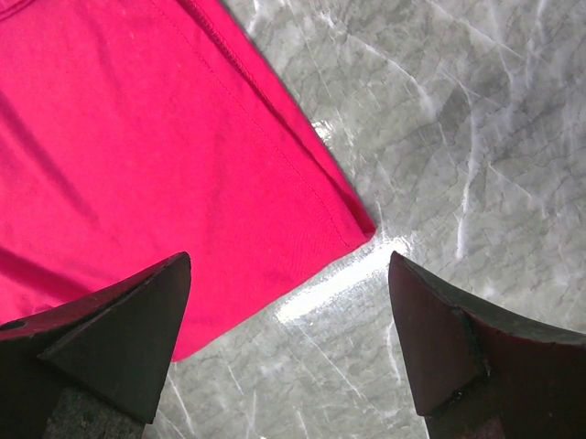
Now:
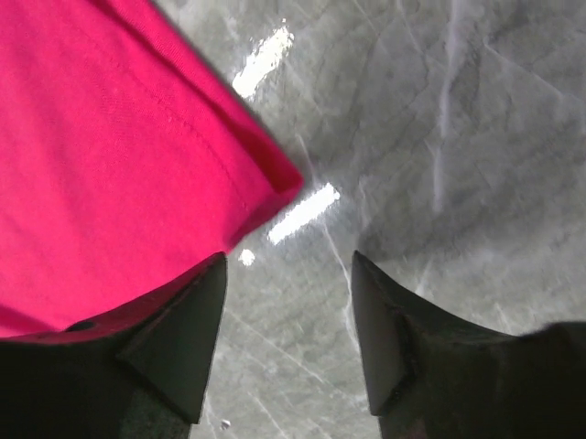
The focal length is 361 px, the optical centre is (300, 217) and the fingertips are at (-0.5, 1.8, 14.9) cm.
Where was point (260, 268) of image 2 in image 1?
[332, 290]
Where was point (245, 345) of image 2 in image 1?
[303, 356]
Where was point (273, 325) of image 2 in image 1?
[330, 338]
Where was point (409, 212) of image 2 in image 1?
[441, 257]
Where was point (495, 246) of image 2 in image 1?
[495, 285]
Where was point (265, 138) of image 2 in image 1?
[358, 201]
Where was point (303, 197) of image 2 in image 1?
[374, 241]
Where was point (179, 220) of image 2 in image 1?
[283, 249]
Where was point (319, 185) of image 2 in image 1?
[385, 234]
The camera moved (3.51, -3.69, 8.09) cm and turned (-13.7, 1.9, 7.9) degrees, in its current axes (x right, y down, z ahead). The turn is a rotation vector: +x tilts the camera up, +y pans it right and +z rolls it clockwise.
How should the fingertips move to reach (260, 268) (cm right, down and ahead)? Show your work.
Same point in image 1: (332, 290)
Lens distortion: small
Corrected for the turn = (332, 290) rotated by (13.7, -1.9, -7.9) degrees = (323, 199)
Disparity in y = 199 - 268 = -69 px
Pixels from centre = 199 - 217 = -18 px
Depth = (focal length * move down - pixels from centre * move ahead) / disparity = (361 * (-3.69) - (-18) * 8.09) / (-69) = (-1332.09 - (-145.62)) / (-69) = -1186.47 / (-69) = 17.2 cm
Right of the camera = (x - centre x) * depth / focal length = (260 - 300) * 17.2 / 361 = -1.9 cm
Down from the camera = (y - centre y) * depth / focal length = (268 - 217) * 17.2 / 361 = 2.4 cm
Offset = (right, down, depth) - fingertips = (-1.9, 2.4, 17.2) - (-0.5, 1.8, 14.9) = (-1.4, 0.6, 2.3) cm
Between the fingers? no
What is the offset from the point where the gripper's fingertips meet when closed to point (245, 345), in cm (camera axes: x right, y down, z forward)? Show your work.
Same point in image 1: (303, 356)
Lens distortion: small
Corrected for the turn = (303, 356) rotated by (13.7, -1.9, -7.9) degrees = (303, 263)
Disparity in y = 263 - 345 = -82 px
Pixels from centre = 263 - 217 = 46 px
Depth = (focal length * move down - pixels from centre * move ahead) / disparity = (361 * (-3.69) - 46 * 8.09) / (-82) = (-1332.09 - 372.14) / (-82) = -1704.23 / (-82) = 20.8 cm
Right of the camera = (x - centre x) * depth / focal length = (245 - 300) * 20.8 / 361 = -3.2 cm
Down from the camera = (y - centre y) * depth / focal length = (345 - 217) * 20.8 / 361 = 7.4 cm
Offset = (right, down, depth) - fingertips = (-3.2, 7.4, 20.8) - (-0.5, 1.8, 14.9) = (-2.7, 5.6, 5.9) cm
Between the fingers? no
